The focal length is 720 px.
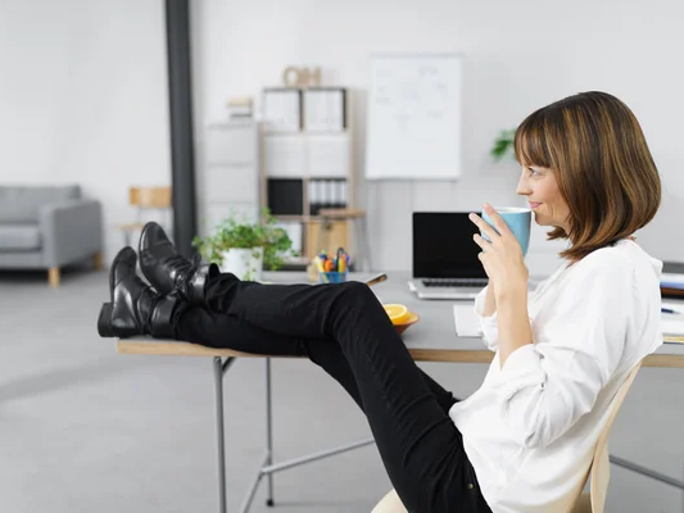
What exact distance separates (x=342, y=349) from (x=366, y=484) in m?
1.03

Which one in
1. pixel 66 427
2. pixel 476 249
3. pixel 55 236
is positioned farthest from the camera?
pixel 55 236

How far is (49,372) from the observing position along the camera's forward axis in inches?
134

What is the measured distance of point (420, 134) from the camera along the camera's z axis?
5.44 meters

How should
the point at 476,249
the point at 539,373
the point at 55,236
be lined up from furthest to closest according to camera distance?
the point at 55,236, the point at 476,249, the point at 539,373

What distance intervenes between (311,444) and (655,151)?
13.6 feet

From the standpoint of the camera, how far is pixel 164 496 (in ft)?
7.23

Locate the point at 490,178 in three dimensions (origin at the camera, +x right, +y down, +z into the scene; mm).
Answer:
(1198, -625, 5841)

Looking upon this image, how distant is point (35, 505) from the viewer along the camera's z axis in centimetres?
215

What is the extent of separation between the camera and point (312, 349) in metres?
1.51

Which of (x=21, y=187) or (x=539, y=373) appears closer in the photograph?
(x=539, y=373)

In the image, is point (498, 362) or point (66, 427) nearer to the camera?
point (498, 362)

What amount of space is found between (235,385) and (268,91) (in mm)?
3001

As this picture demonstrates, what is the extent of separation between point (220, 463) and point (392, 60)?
428 cm

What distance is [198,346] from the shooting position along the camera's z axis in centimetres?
152

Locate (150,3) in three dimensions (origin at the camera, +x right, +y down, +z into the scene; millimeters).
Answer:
(-1604, -2125, 6036)

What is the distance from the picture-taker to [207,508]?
7.01 ft

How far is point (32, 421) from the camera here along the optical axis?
2.81m

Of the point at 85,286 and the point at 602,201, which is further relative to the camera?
the point at 85,286

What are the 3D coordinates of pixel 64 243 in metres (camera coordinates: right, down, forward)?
(-2.15, -0.10, 5.58)

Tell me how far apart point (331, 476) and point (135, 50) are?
4785 millimetres

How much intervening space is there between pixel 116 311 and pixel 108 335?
57 mm

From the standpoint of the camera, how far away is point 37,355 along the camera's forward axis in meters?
3.68
